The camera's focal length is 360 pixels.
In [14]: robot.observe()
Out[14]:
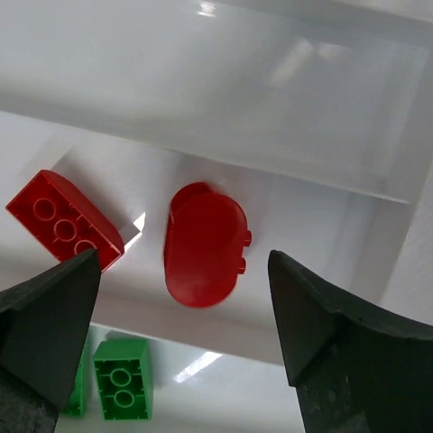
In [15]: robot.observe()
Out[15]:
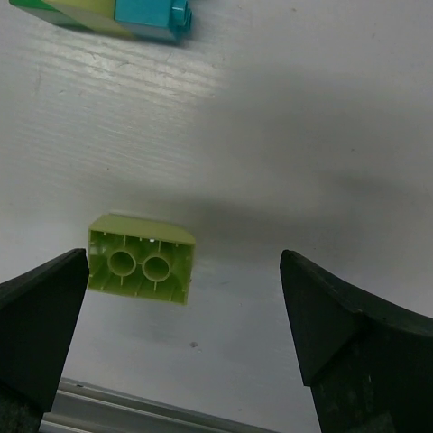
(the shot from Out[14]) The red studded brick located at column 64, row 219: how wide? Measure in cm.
3.5
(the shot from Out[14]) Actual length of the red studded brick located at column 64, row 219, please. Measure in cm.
6.3
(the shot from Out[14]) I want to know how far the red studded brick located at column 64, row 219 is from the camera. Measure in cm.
19.2
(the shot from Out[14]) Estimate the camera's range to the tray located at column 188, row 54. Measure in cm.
19.1
